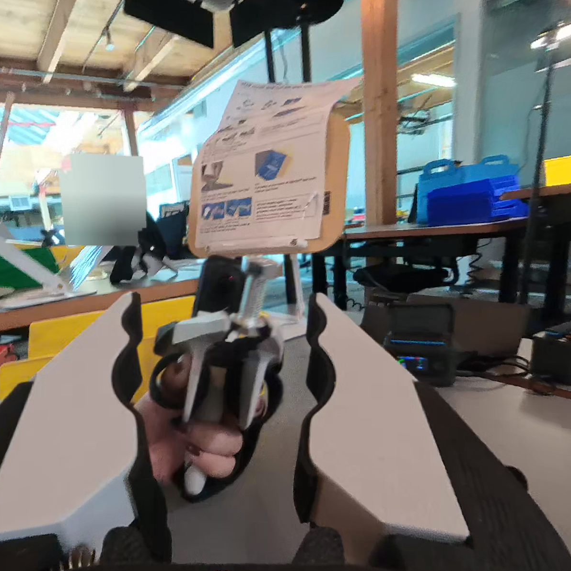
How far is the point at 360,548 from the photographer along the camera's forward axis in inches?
2.53

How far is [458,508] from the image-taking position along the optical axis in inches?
2.59

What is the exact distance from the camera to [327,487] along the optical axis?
67 mm

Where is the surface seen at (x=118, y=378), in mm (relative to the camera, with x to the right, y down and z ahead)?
(-41, 23, 87)

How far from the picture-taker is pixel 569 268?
3494mm

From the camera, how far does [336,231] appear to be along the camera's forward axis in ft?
2.241

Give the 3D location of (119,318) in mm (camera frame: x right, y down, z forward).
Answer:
(-50, 10, 109)

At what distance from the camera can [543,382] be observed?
465mm

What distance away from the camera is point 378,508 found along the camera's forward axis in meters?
0.064

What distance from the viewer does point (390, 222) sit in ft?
10.422

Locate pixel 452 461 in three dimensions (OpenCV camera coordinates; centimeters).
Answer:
(3.0, 3.4, 7.4)

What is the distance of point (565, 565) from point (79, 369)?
0.098 metres

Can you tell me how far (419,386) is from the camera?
3.70 inches
